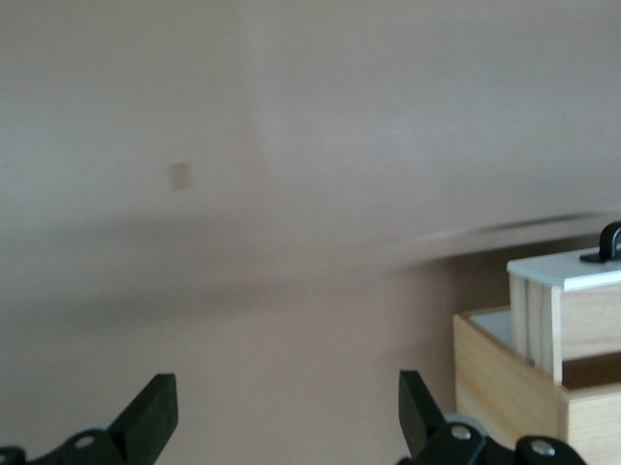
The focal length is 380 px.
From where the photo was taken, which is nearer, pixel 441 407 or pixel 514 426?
pixel 514 426

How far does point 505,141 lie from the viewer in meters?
0.48

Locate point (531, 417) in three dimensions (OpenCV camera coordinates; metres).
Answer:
(0.216, 0.179, 0.369)

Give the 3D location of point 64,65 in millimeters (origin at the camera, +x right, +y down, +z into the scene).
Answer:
(-273, -188, 408)

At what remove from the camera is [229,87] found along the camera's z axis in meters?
0.43

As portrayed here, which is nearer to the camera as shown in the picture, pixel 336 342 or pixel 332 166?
pixel 332 166

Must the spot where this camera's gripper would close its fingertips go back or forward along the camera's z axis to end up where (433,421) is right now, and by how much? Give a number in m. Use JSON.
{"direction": "back", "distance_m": 0.051}

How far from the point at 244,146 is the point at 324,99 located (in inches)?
4.38

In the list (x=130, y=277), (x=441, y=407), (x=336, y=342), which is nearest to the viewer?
(x=130, y=277)

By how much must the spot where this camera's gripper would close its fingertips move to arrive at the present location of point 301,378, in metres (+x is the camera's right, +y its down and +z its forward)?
(-0.006, 0.131, 0.346)

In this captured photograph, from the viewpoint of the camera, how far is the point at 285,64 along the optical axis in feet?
1.43

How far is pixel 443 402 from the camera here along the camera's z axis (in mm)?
543

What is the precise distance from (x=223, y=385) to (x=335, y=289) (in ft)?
0.64

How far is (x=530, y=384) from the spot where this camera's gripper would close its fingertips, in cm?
31.2

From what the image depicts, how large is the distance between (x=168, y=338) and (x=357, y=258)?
263mm

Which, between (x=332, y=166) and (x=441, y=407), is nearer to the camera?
(x=332, y=166)

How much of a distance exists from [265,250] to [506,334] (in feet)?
1.01

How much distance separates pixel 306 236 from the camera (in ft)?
1.56

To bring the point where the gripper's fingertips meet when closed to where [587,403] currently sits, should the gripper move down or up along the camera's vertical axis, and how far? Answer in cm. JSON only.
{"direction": "down", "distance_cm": 8.1}

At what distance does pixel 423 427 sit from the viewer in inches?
4.51

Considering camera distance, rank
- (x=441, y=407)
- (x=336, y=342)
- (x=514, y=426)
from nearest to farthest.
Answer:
(x=514, y=426) → (x=336, y=342) → (x=441, y=407)

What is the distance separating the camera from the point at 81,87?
0.41 meters

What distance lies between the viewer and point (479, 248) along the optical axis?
50.5cm

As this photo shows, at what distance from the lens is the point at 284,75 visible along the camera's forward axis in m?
0.44

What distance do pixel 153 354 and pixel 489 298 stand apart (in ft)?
1.50

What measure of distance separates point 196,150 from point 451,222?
1.095 ft

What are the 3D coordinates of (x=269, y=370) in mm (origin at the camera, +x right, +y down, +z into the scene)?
(-59, 179, 502)
